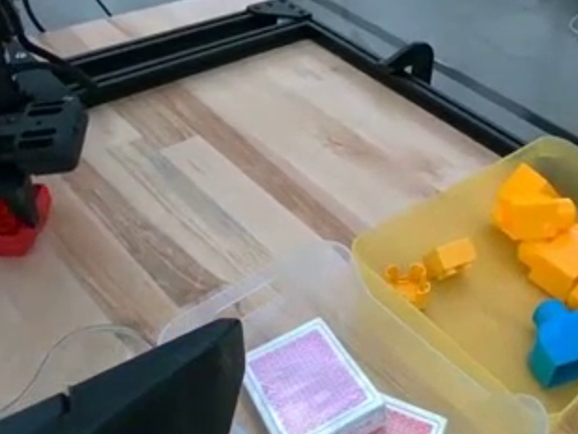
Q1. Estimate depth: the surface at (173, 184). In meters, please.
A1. 0.591 meters

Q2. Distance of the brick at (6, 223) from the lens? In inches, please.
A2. 20.4 inches

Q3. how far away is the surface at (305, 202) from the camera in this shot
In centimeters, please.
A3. 56.9 centimeters

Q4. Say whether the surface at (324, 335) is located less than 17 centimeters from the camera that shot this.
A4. No

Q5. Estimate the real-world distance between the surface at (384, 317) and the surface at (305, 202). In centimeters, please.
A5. 17.7 centimeters

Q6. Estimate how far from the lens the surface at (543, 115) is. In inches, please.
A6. 89.9 inches

